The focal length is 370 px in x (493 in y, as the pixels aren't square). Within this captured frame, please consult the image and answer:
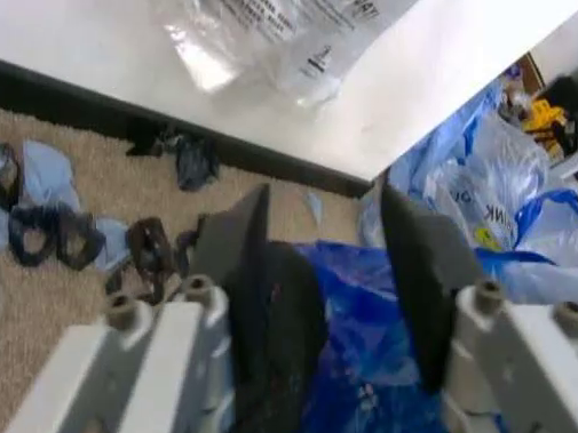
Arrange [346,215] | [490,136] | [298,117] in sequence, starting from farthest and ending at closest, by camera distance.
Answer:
[490,136]
[346,215]
[298,117]

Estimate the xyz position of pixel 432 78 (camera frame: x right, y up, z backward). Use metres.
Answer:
(0.249, 0.180, -0.638)

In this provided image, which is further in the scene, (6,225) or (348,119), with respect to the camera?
(348,119)

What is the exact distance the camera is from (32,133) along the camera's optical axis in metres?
0.412

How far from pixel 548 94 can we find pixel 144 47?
4.960 metres

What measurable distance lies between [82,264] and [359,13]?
1.191 feet

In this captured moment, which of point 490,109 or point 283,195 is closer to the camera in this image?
point 283,195

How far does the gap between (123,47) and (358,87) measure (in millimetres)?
344

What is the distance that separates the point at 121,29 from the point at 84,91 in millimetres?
83

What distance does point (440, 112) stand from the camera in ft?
2.472

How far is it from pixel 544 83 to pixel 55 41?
5026mm

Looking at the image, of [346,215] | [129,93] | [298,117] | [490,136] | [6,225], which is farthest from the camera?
[490,136]

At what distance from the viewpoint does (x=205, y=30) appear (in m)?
0.320

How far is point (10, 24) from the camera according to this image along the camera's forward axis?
345mm

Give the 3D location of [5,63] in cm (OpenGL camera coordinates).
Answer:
(-28.0, 11.4, -37.0)

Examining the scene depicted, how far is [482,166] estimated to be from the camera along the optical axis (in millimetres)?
1068

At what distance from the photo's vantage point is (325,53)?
1.420 ft

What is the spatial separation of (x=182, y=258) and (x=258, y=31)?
0.262 meters

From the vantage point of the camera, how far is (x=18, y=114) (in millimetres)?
407

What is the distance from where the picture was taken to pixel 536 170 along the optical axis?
3.510ft

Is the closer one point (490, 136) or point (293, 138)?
point (293, 138)

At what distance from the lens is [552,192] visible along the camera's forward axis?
2.814ft

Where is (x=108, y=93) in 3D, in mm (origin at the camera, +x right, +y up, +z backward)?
(-213, 109, -441)
